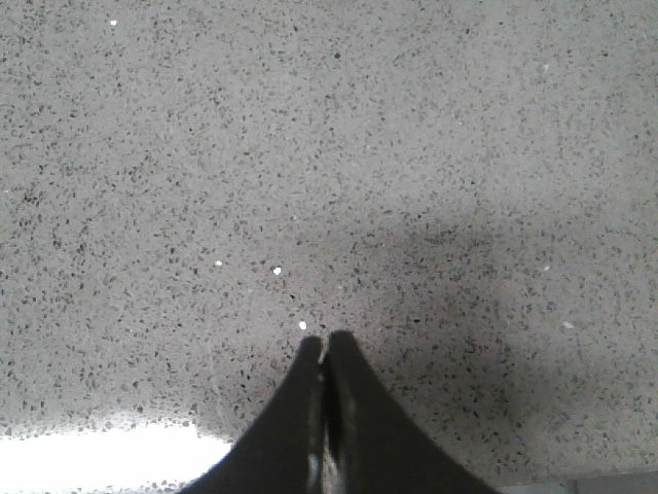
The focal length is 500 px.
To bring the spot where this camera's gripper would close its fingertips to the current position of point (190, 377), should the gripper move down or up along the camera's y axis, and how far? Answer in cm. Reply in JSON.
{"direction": "down", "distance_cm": 3.2}

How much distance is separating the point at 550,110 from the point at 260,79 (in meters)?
0.15

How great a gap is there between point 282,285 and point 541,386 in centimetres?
12.9

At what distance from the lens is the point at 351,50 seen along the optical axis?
27.2 centimetres

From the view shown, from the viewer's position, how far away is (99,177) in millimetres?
248

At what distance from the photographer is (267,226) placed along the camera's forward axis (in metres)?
0.25

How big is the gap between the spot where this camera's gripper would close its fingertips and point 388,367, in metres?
0.12

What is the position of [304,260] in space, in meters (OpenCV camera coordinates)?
(-0.010, 0.012, 0.244)

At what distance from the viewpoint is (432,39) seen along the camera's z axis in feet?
0.91

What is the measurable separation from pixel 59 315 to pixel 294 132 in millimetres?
141

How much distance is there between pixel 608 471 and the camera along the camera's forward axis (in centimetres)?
22.9

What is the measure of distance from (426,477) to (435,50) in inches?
9.94

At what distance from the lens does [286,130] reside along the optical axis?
0.851 ft

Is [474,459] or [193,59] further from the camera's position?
[193,59]

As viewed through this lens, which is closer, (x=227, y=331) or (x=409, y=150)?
(x=227, y=331)

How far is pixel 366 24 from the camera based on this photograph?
0.907ft

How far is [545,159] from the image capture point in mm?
264

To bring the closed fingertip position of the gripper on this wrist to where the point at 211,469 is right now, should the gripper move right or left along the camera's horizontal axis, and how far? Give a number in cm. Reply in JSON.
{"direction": "left", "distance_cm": 1.8}

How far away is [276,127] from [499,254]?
0.423 feet

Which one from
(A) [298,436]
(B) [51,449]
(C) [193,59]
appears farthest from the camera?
(C) [193,59]

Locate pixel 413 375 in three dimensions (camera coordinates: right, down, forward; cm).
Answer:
(4.1, 6.5, 23.5)

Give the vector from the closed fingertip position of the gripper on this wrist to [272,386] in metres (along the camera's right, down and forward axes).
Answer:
(-0.027, 0.037, 0.113)

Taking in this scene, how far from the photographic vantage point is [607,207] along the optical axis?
260 mm

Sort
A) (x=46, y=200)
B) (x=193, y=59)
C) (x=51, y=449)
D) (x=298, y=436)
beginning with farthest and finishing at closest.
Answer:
(x=193, y=59)
(x=46, y=200)
(x=51, y=449)
(x=298, y=436)

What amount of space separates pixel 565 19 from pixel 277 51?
16.2cm

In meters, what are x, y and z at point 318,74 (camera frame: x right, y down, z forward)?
(-0.004, -0.085, 0.268)

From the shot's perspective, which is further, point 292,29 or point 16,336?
point 292,29
